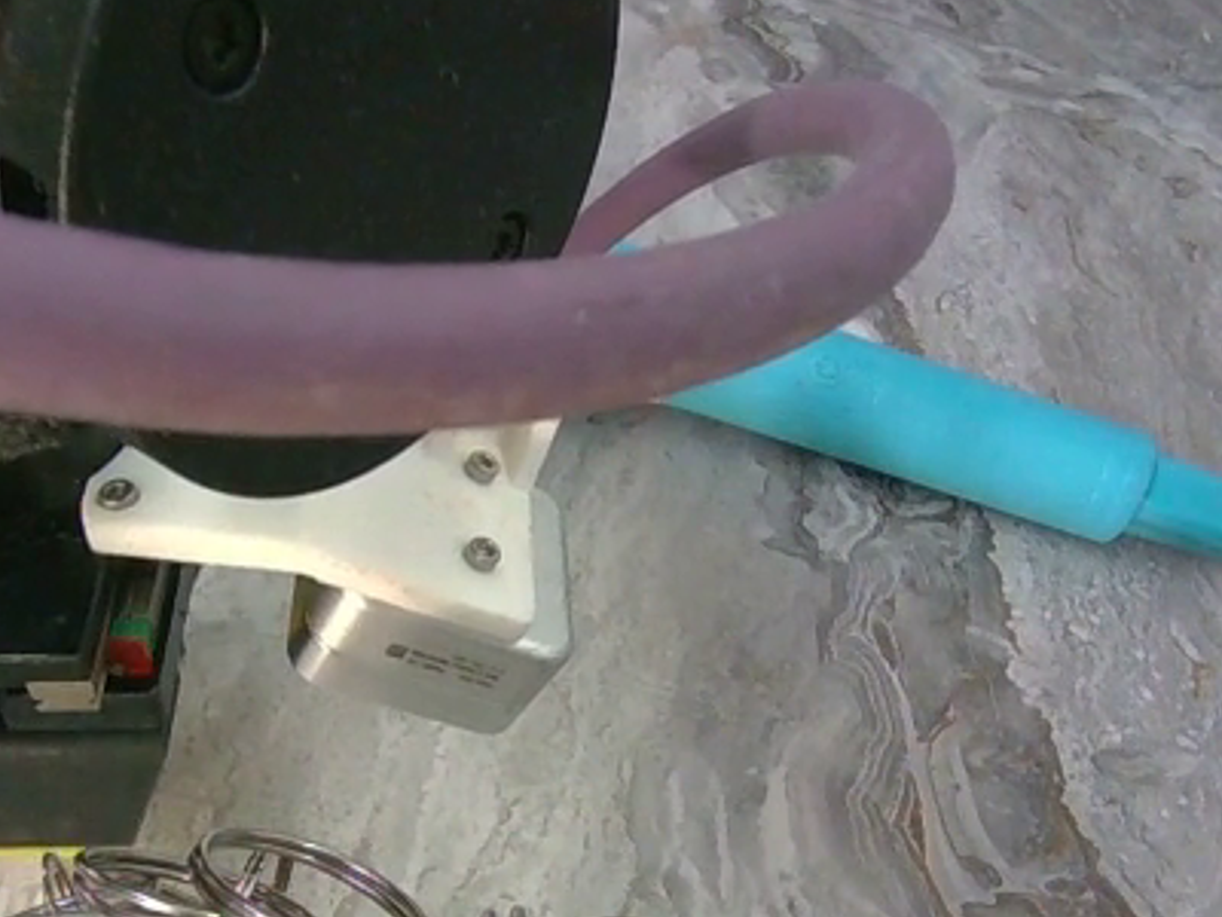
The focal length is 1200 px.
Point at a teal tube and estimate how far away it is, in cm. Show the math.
Pixel: (850, 398)
Edge pixels: (954, 493), (990, 383)
Apparent size = √((990 - 954)² + (493 - 383)²) = 116 px
Actual size ≈ 3.1 cm
Depth = focal length × actual size / apparent size = 1200 × 3.1 / 116 = 32.1 cm
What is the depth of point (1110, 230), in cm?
43.5
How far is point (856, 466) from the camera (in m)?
0.349
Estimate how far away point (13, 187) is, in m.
0.071
